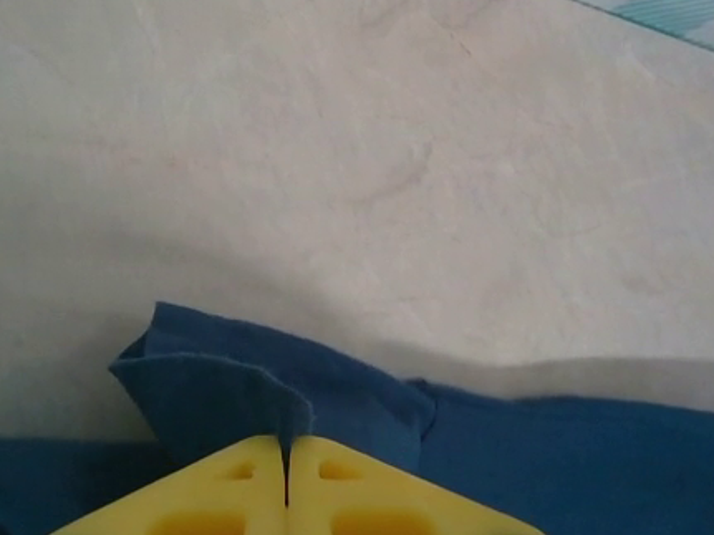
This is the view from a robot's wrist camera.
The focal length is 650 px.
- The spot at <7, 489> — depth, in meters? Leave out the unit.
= 0.197
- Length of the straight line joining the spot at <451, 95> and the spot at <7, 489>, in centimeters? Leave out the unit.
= 27.4
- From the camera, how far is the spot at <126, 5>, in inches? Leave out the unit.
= 9.8
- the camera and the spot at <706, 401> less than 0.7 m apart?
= Yep
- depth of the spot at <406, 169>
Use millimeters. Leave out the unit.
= 323
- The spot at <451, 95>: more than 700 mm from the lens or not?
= Nope
